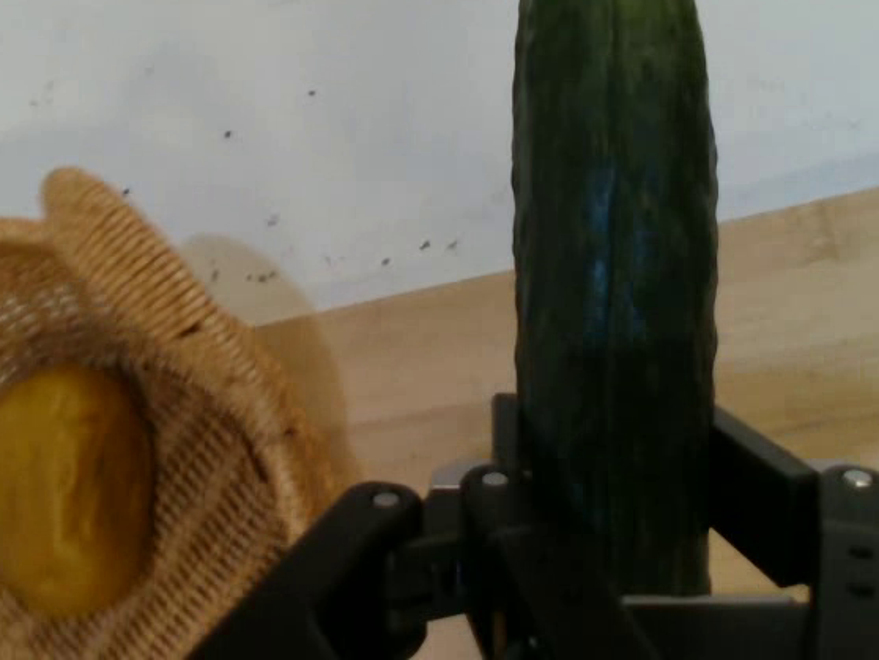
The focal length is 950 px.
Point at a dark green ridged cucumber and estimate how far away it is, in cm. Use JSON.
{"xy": [615, 186], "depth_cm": 14.3}
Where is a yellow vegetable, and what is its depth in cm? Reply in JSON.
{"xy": [59, 485], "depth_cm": 33.3}
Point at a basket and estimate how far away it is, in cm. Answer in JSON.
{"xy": [70, 262], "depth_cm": 26.0}
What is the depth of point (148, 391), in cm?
38.0
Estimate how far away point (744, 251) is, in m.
0.314
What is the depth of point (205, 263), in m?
0.410
